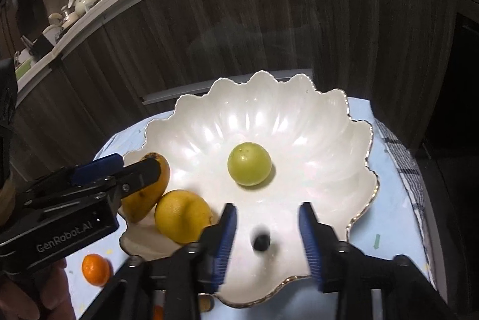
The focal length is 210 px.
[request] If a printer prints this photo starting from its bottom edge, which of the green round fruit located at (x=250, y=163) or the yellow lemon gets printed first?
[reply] the yellow lemon
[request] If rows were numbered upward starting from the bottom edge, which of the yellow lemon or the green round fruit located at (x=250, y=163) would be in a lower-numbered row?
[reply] the yellow lemon
